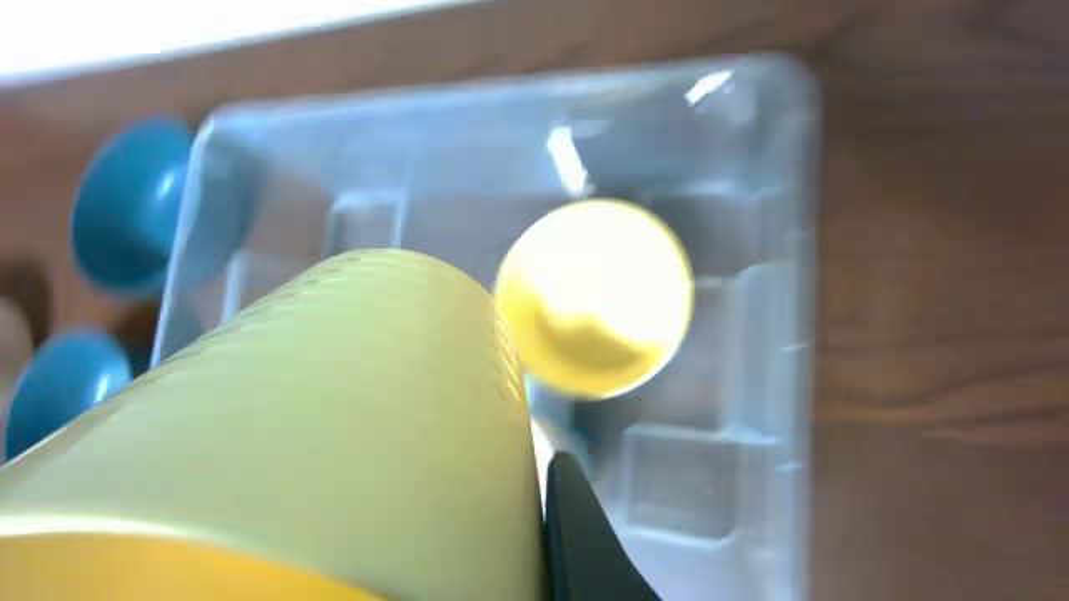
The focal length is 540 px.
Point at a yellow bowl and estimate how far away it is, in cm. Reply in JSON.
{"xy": [595, 282], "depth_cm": 37.3}
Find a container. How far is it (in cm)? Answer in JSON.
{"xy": [425, 169], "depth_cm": 40.9}
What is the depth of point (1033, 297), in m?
0.32
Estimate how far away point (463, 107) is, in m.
0.31
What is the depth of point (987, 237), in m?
0.33
